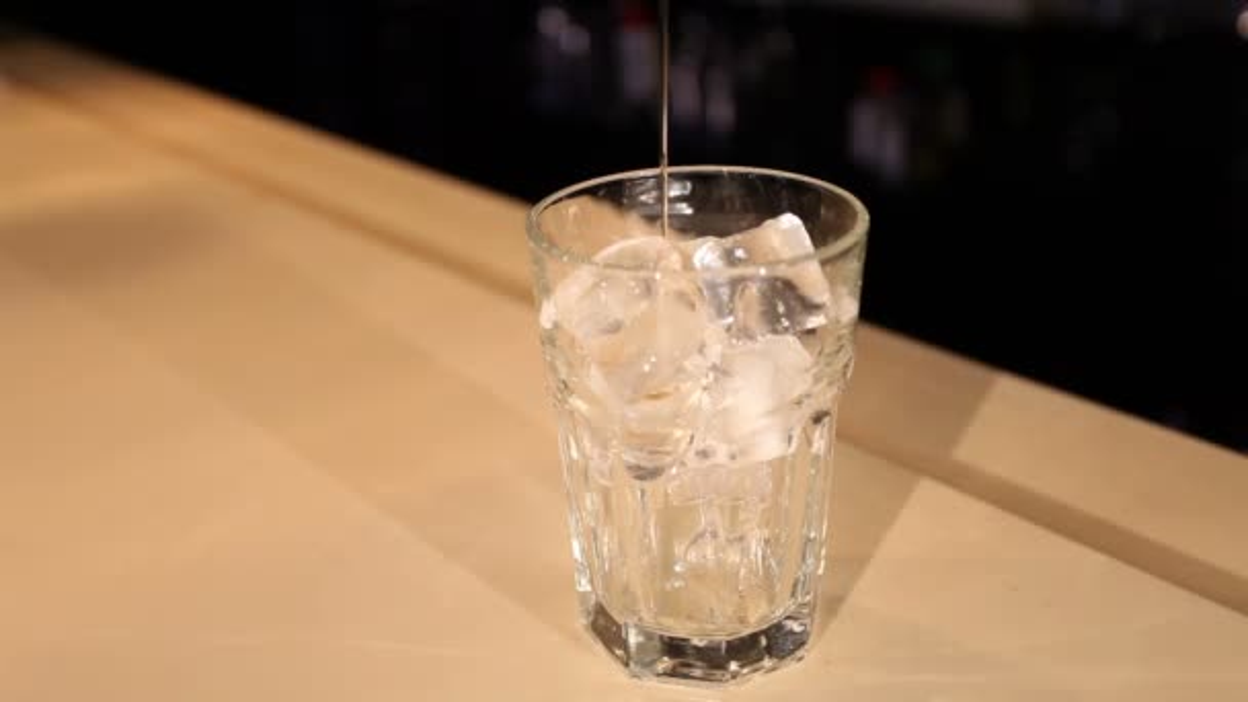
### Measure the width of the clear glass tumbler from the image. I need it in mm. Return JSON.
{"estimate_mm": 73}

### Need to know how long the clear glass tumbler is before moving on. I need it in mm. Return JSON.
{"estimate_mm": 134}

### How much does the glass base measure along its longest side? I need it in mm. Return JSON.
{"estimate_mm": 55}

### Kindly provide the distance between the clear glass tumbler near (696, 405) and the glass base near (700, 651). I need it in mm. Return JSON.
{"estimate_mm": 67}

